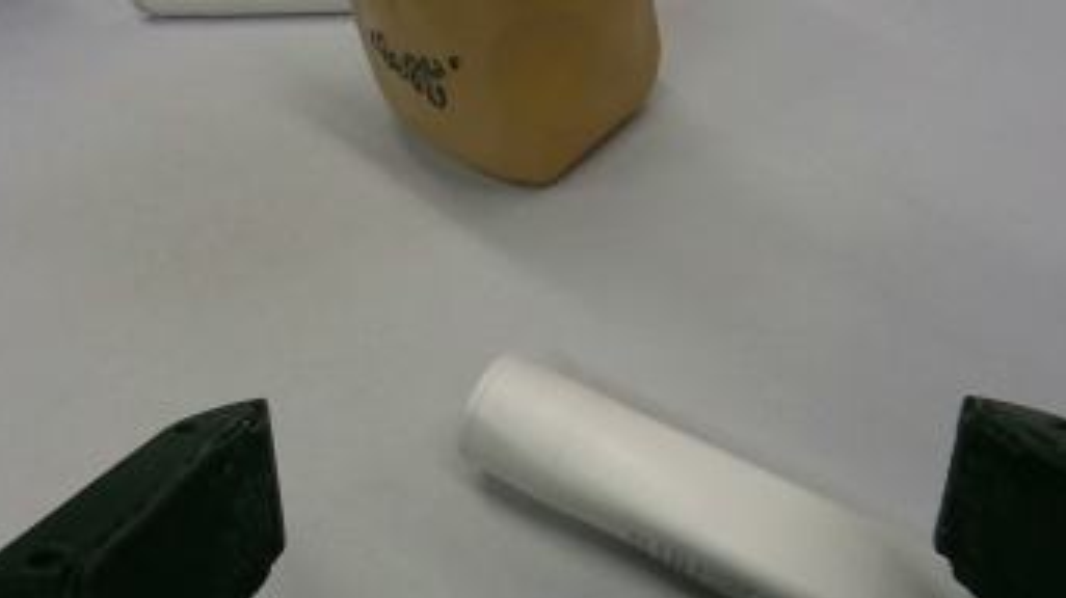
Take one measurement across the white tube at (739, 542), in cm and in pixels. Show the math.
Actual size: about 2.1 cm
Edges: (716, 586), (775, 476)
Apparent size = sqrt((775 - 716)^2 + (586 - 476)^2) = 125 px
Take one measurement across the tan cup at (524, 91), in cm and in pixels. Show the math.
Actual size: about 7.1 cm
Edges: (384, 91), (646, 91)
Apparent size = 646 - 384 = 262 px
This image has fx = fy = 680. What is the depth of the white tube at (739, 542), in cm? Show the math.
Depth = focal length * actual size / apparent size = 680 * 2.1 / 125 = 11.4 cm
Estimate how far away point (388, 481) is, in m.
0.146
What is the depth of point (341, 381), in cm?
16.1
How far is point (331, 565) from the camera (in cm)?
13.7
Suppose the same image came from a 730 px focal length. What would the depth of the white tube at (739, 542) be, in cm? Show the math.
Depth = focal length * actual size / apparent size = 730 * 2.1 / 125 = 12.3 cm
